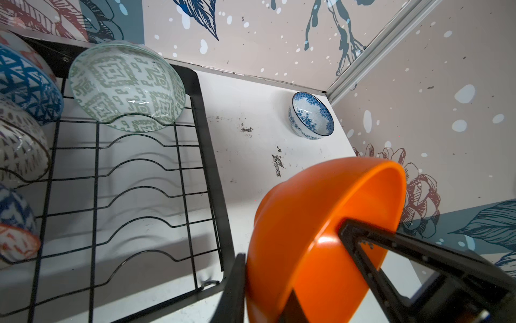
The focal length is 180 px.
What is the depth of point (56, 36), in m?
0.31
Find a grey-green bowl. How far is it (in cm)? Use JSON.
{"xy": [125, 87], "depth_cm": 25.9}
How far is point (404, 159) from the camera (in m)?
0.48
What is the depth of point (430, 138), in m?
0.43
